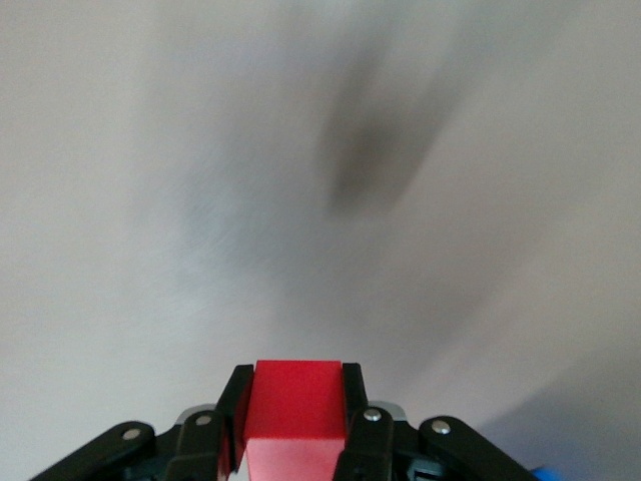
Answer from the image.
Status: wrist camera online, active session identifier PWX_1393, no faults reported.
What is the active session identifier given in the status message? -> The active session identifier is PWX_1393.
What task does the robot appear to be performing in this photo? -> The gripper appears to be holding a block above a pale surface.
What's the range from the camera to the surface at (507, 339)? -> approximately 30.1 cm
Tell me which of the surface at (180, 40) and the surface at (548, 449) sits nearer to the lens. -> the surface at (180, 40)
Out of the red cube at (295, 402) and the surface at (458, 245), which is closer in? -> the red cube at (295, 402)
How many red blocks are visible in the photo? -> One red block
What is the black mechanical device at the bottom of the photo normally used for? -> Grasping and holding objects
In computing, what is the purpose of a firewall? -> Filtering network traffic to block unauthorised access
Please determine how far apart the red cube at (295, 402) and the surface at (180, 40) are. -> approximately 16.7 cm
